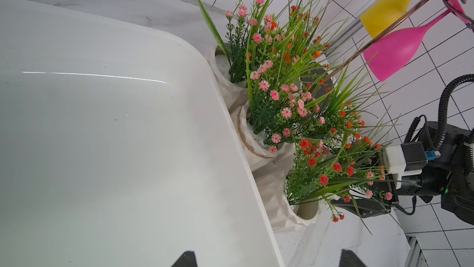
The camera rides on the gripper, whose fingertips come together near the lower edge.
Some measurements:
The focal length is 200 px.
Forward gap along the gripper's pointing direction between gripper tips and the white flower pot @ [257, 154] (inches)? Looks like 6.7 inches.
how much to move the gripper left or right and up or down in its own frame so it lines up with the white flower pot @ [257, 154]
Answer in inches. The gripper should go 0.3 inches to the left and 1.7 inches down.
